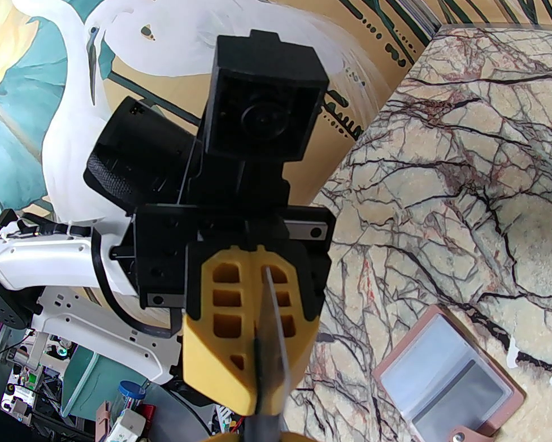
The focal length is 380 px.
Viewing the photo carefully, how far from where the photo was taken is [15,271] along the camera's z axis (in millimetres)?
303

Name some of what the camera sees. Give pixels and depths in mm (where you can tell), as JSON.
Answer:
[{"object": "card holder", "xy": [472, 436], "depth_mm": 244}, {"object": "black credit card", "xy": [268, 355]}]

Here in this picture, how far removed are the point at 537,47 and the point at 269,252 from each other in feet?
1.798

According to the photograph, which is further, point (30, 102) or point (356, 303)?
point (30, 102)

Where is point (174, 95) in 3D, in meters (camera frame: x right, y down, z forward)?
(-0.184, -0.231, 0.651)

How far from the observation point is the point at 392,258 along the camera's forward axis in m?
0.478

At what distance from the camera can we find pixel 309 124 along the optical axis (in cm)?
14.7

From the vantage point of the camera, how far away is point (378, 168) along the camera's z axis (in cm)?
60.4

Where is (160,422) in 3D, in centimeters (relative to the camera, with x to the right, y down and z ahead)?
(-24.8, 43.8, 71.2)

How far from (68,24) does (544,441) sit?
2.890 ft

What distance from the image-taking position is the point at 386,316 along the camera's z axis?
43.5 centimetres

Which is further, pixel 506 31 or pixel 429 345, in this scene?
pixel 506 31

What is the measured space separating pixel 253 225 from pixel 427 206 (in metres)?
0.370

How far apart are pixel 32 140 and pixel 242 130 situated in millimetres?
653

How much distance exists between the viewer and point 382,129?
2.136 feet

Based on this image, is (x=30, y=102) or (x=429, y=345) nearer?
(x=429, y=345)

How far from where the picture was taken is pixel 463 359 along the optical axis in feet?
1.017

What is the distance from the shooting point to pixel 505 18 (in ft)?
1.657
